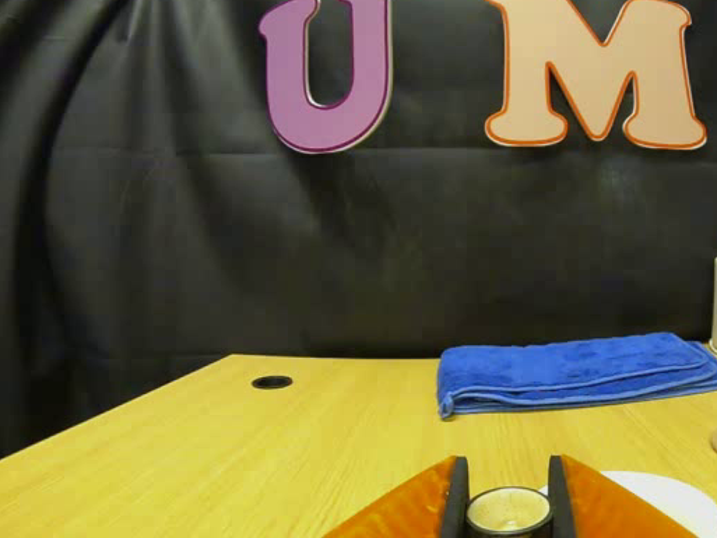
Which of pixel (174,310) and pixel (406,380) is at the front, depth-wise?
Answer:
pixel (406,380)
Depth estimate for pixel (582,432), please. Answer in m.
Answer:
roughly 0.346 m
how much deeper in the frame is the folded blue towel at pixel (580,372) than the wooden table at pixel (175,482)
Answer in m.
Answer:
roughly 0.175 m
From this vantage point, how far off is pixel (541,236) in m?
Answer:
roughly 0.603 m
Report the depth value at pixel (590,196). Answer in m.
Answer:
roughly 0.577 m
